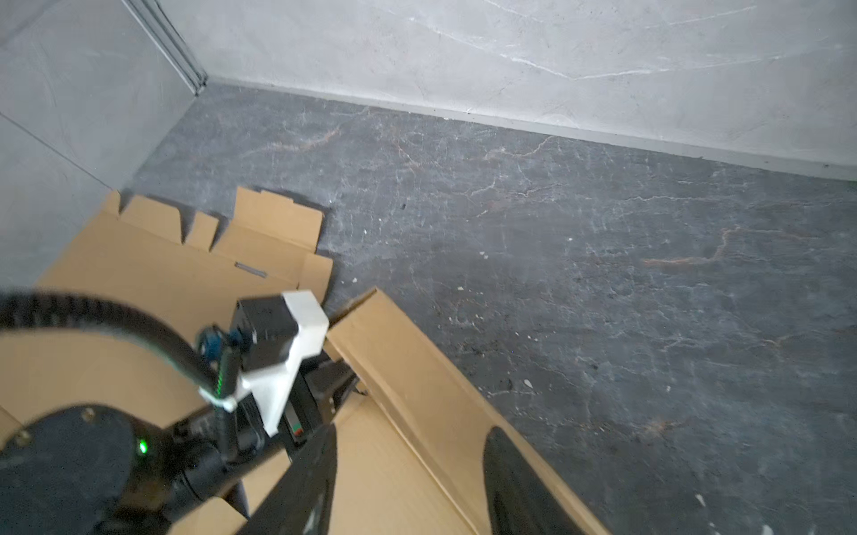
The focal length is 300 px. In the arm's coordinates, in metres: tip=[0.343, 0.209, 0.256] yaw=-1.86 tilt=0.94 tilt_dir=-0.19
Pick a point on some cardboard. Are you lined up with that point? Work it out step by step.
Cardboard: at (412, 431)
Where the gripper would land if lowered straight down: (424, 435)
Offset right in the image: about -0.006 m
Offset up in the image: about 0.001 m
Image right, in the arm's axes = (cos(yaw), sin(yaw)) = (cos(-1.86), sin(-1.86)) = (-0.285, -0.958)
Image up, in the arm's axes = (-sin(yaw), cos(yaw)) = (0.958, -0.285)
Move = offset right * image right + offset up * image up = -0.006 * (-0.285, -0.958) + 0.001 * (0.958, -0.285) = (0.003, 0.005) m
Goal = tip + move = (0.343, 0.209) + (0.003, 0.005) = (0.346, 0.214) m
Length of the move = sqrt(0.003^2 + 0.005^2) = 0.006 m
Lined up (within 0.02 m)? 0.006 < 0.02, so yes
